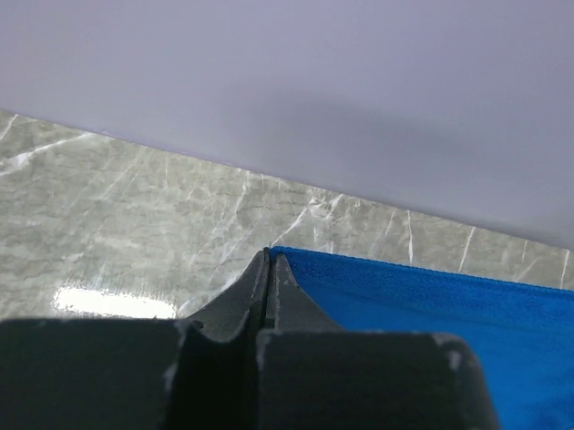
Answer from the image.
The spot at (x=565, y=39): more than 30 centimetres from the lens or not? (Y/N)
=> N
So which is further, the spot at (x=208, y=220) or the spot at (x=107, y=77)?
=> the spot at (x=208, y=220)
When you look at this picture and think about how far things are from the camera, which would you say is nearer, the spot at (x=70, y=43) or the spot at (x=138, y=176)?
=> the spot at (x=70, y=43)
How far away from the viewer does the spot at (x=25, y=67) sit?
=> roughly 26.6 centimetres
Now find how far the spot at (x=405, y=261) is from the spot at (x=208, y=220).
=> roughly 22.3 centimetres
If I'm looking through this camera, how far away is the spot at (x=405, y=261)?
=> roughly 40.2 centimetres
